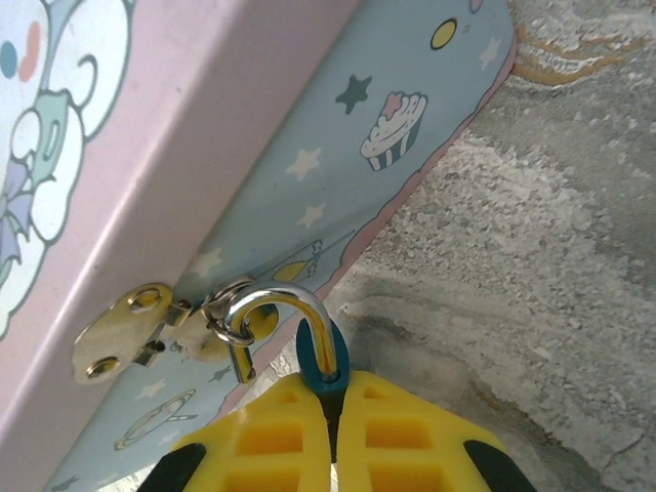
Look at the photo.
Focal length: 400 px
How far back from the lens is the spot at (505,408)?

Approximately 0.091 meters.

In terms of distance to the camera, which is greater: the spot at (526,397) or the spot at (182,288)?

It's the spot at (526,397).

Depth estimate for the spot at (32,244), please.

Approximately 0.061 meters.

